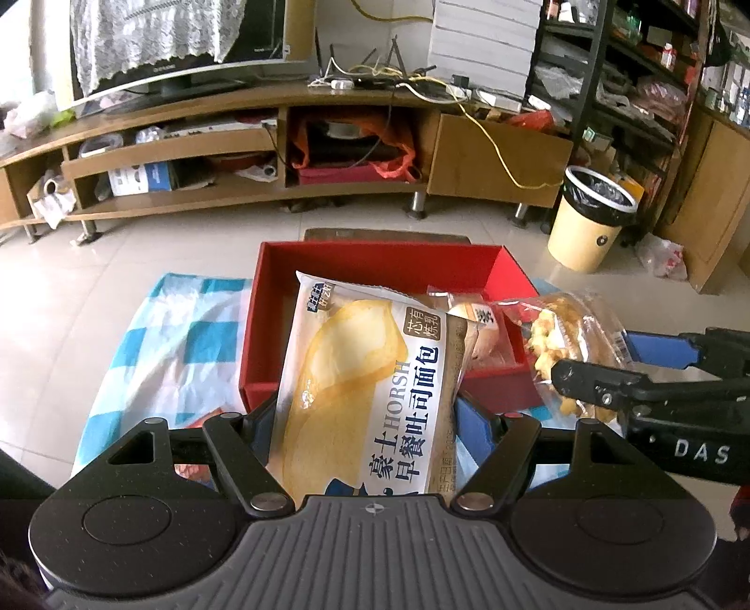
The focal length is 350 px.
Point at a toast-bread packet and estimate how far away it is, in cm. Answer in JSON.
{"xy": [371, 394], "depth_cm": 13.4}
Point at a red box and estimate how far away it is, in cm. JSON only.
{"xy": [380, 261], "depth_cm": 38.4}
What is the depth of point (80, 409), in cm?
50.1
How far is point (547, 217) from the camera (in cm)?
107.1
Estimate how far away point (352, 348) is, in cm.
14.3
